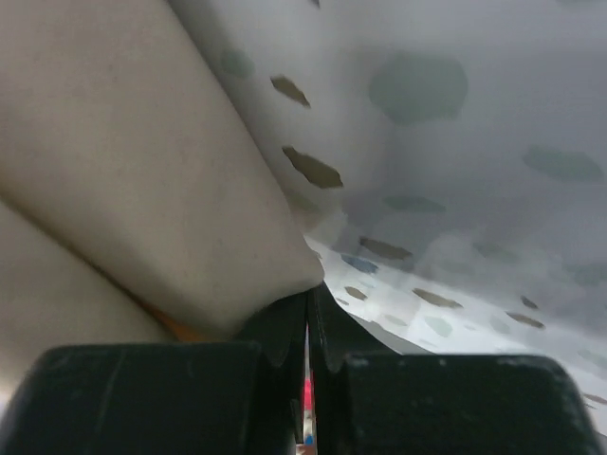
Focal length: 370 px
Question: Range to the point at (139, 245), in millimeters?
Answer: 85mm.

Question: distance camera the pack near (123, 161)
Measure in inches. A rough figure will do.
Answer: 3in or so.

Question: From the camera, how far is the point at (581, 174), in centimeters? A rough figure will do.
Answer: Approximately 6cm.

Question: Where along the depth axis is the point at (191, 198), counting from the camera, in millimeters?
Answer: Its depth is about 89mm.

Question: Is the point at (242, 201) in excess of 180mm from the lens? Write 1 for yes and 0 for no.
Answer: 0

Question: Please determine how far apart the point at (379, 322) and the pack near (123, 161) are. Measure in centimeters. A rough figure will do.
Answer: They're about 17cm apart.

